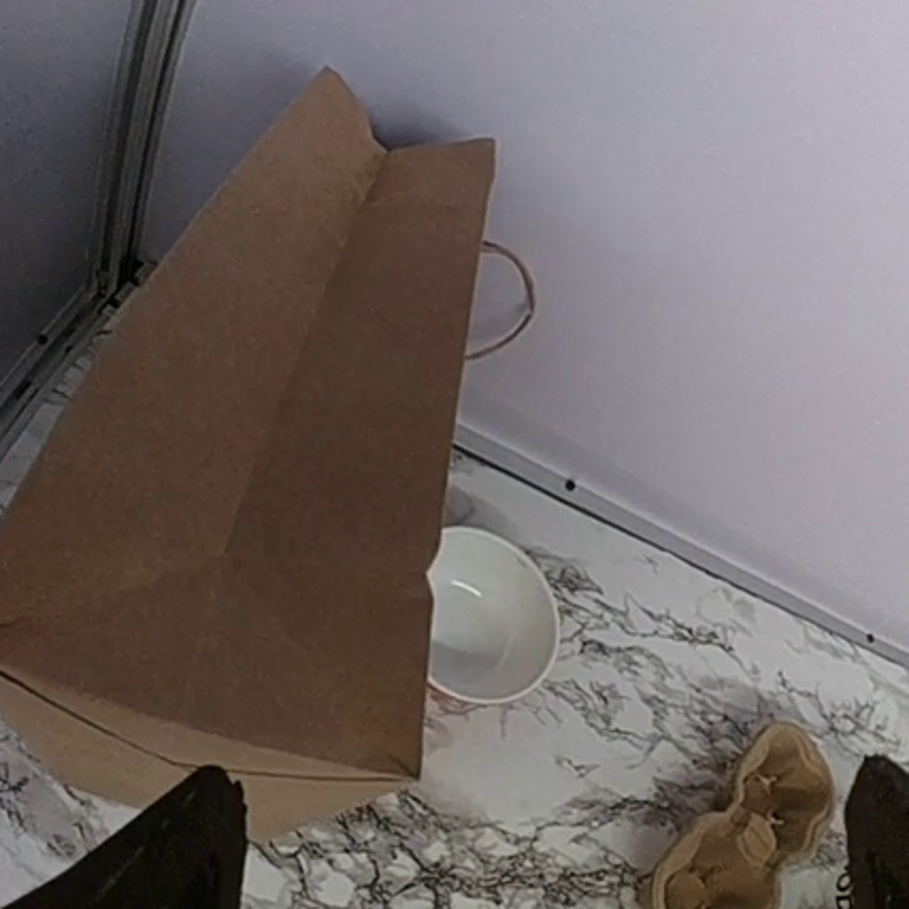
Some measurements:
Along the line the hand is pointing, how far ahead of the fingertips does the bag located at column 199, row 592 lie?
Roughly 7.7 centimeters.
side-to-side offset of the bag from fingertips
9.0 centimeters left.
